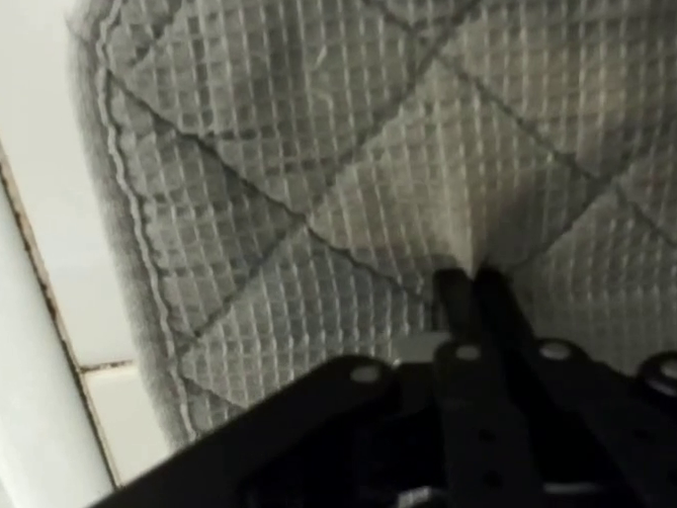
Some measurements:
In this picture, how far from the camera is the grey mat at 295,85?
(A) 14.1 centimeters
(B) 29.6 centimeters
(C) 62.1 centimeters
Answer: (A)
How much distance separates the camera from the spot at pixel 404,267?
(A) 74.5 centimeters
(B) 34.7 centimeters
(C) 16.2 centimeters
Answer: (C)
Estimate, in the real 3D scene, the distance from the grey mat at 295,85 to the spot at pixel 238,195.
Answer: 2.6 centimeters
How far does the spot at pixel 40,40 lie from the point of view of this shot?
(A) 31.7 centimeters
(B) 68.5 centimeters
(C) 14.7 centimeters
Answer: (C)
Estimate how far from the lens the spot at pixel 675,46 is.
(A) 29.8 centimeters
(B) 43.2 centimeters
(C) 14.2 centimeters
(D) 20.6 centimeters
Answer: (C)
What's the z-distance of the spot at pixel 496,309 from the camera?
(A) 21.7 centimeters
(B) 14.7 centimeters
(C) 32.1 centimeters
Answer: (B)
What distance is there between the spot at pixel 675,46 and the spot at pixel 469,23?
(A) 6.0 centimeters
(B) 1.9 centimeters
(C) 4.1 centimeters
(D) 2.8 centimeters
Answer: (C)
